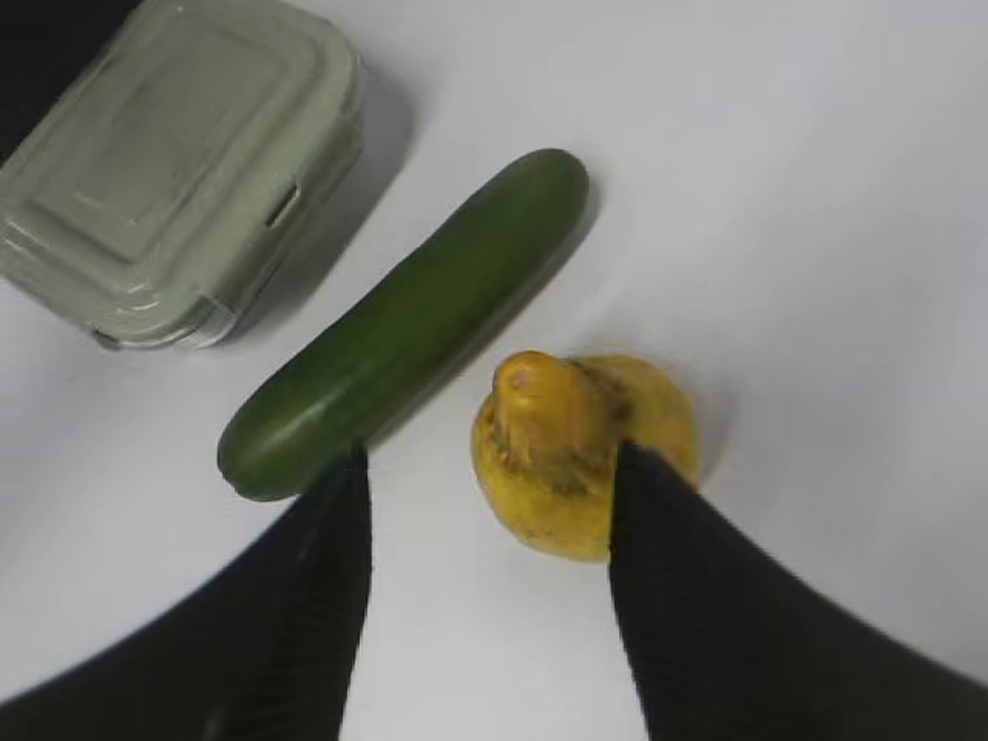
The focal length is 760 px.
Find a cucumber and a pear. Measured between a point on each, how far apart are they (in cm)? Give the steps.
Cucumber: pixel (409, 338), depth ≈ 26.4 cm
Pear: pixel (581, 450), depth ≈ 21.2 cm
Offset in the image plane ≈ 6.3 cm
Depth offset = 26.4 - 21.2 = 5.2 cm
Distance = √(offset in the image plane² + depth offset²) = √(6.3² + 5.2²) = 8.2 cm
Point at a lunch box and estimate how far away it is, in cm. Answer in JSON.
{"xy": [170, 172], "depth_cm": 27.1}
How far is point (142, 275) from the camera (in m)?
0.258
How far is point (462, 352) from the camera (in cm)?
27.8
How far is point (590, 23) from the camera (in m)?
0.344
